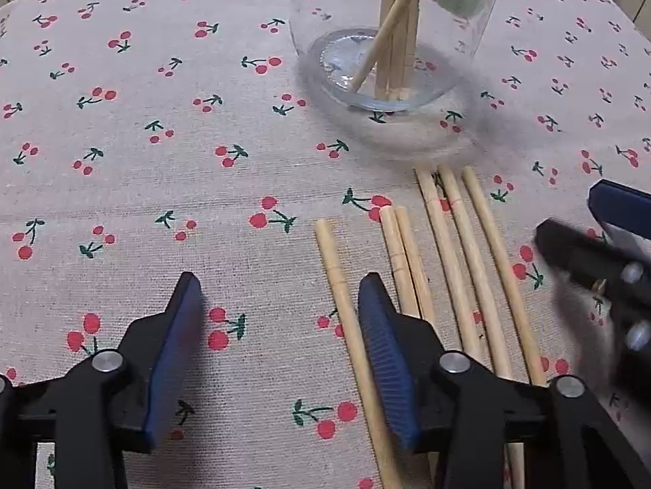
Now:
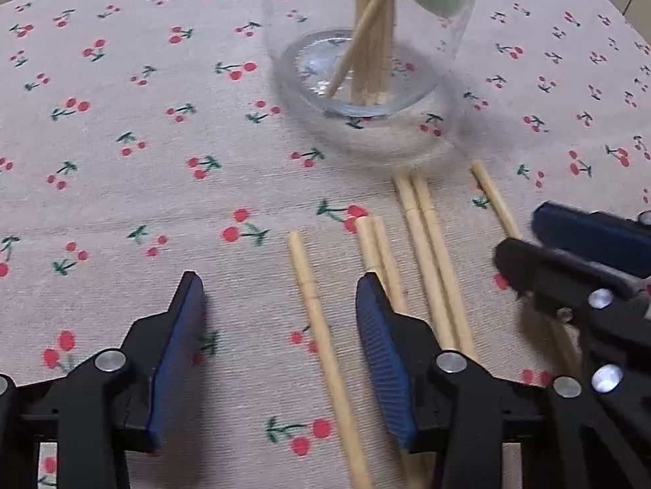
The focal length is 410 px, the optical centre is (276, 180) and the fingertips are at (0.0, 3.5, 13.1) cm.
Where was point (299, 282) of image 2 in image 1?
[326, 268]
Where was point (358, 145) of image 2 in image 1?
[380, 138]
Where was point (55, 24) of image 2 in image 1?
[79, 15]
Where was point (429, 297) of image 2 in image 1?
[450, 285]
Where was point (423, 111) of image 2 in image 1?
[442, 109]
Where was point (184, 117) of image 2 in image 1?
[211, 108]
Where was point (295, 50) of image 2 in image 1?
[320, 47]
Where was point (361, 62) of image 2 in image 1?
[385, 58]
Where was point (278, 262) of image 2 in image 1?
[305, 248]
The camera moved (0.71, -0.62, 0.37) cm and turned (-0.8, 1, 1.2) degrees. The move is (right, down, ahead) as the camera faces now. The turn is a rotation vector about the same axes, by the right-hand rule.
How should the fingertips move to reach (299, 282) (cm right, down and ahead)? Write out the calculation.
Same point in image 1: (326, 268)
Lens distortion: small
With the camera's turn undone = (326, 268) rotated by (0.8, -1, -1.2) degrees = (320, 261)
Parallax in x = 320 - 299 = 21 px
Pixels from centre = 320 - 276 = 44 px
Depth = (focal length × move right - pixels from centre × move ahead) / parallax = (410 × 0.71 - 44 × 0.37) / 21 = (291.1 - 16.28) / 21 = 274.82 / 21 = 13.1 cm
Right of the camera = (x - centre x) × depth / focal length = (299 - 276) × 13.1 / 410 = 0.7 cm
Down from the camera = (y - centre y) × depth / focal length = (282 - 180) × 13.1 / 410 = 3.3 cm
From the fingertips = (right, down, depth) - fingertips = (0.7, 3.3, 13.1) - (0.0, 3.5, 13.1) = (0.7, -0.2, 0.0) cm
Is that point where the fingertips would close? yes
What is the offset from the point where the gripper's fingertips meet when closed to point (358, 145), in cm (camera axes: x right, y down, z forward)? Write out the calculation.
Same point in image 1: (380, 138)
Lens distortion: small
With the camera's turn undone = (380, 138) rotated by (0.8, -1, -1.2) degrees = (372, 130)
Parallax in y = 130 - 145 = -15 px
Pixels from centre = 130 - 180 = -50 px
Depth = (focal length × move down - pixels from centre × move ahead) / parallax = (410 × (-0.62) - (-50) × 0.37) / (-15) = (-254.2 - (-18.5)) / (-15) = -235.7 / (-15) = 15.7 cm
Right of the camera = (x - centre x) × depth / focal length = (358 - 276) × 15.7 / 410 = 3.1 cm
Down from the camera = (y - centre y) × depth / focal length = (145 - 180) × 15.7 / 410 = -1.3 cm
From the fingertips = (right, down, depth) - fingertips = (3.1, -1.3, 15.7) - (0.0, 3.5, 13.1) = (3.1, -4.8, 2.6) cm
Is that point where the fingertips would close? no
